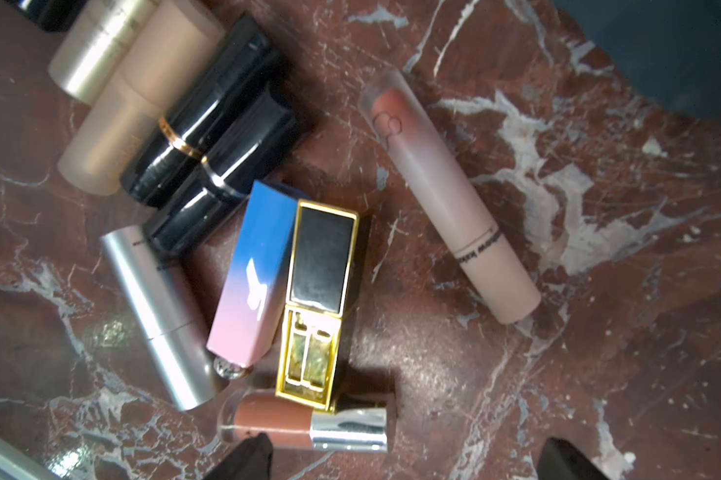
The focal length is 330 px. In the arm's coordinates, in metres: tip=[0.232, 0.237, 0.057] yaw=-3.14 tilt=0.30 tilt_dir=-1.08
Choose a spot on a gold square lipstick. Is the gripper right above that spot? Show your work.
Gold square lipstick: at (319, 304)
Spot straight below the gripper: (421, 362)
Offset right in the image ≈ -0.037 m
Offset up in the image ≈ 0.030 m
Image right, in the arm's axes = (cos(yaw), sin(yaw)) = (cos(-3.14), sin(-3.14)) = (-1.000, -0.002)
Image up, in the arm's axes = (-sin(yaw), cos(yaw)) = (0.002, -1.000)
Move = offset right × image right + offset up × image up = -0.037 × (-1.000, -0.002) + 0.030 × (0.002, -1.000) = (0.037, -0.030) m
New position = tip + move = (0.232, 0.237) + (0.037, -0.030) = (0.269, 0.207) m
Distance to move = √(0.037² + (-0.030)²) = 0.048 m
Lined up (within 0.02 m)? 0.048 ≥ 0.02, so no
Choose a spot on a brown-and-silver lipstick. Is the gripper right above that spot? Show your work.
Brown-and-silver lipstick: at (300, 422)
Spot straight below the gripper: (421, 362)
Offset right in the image ≈ -0.048 m
Offset up in the image ≈ -0.019 m
Image right, in the arm's axes = (cos(yaw), sin(yaw)) = (cos(-3.14), sin(-3.14)) = (-1.000, -0.002)
Image up, in the arm's axes = (-sin(yaw), cos(yaw)) = (0.002, -1.000)
Move = offset right × image right + offset up × image up = -0.048 × (-1.000, -0.002) + (-0.019) × (0.002, -1.000) = (0.048, 0.019) m
New position = tip + move = (0.232, 0.237) + (0.048, 0.019) = (0.280, 0.256) m
Distance to move = √(0.048² + 0.019²) = 0.052 m
Lined up (within 0.02 m)? 0.052 ≥ 0.02, so no
